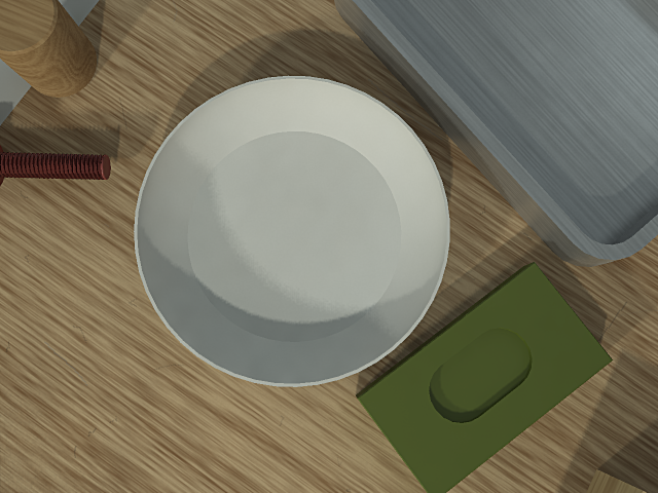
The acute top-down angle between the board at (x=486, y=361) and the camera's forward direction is 52 deg.
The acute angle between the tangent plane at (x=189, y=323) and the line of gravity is 42 deg.
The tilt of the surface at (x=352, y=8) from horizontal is 89 deg.
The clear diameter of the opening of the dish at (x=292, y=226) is 13 cm.
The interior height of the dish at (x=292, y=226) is 2 cm.
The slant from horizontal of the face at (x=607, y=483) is 90 deg.
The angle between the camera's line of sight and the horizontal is 82 deg.
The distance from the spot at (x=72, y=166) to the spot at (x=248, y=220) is 8 cm.
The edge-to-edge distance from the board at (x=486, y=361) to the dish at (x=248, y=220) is 1 cm.
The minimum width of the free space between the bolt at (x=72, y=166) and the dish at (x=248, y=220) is 2 cm.
